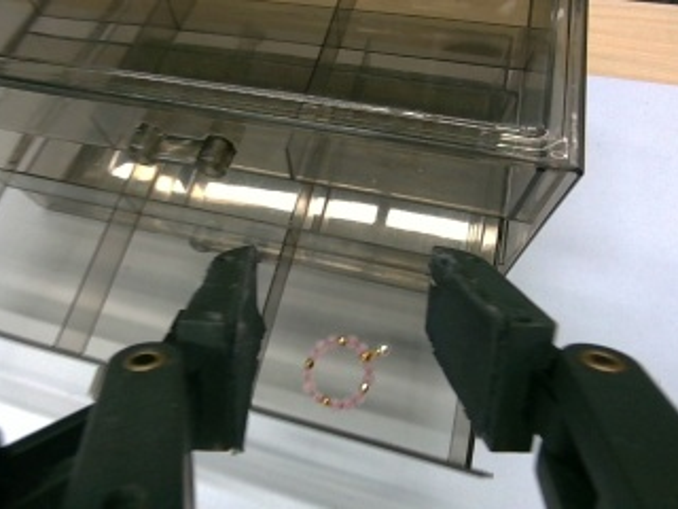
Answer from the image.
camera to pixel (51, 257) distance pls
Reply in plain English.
From the lens, pixel (51, 257) is about 22.9 cm away.
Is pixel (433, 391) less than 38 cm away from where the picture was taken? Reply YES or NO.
YES.
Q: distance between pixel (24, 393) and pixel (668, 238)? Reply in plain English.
The segment joining pixel (24, 393) and pixel (668, 238) has a length of 30.4 cm.
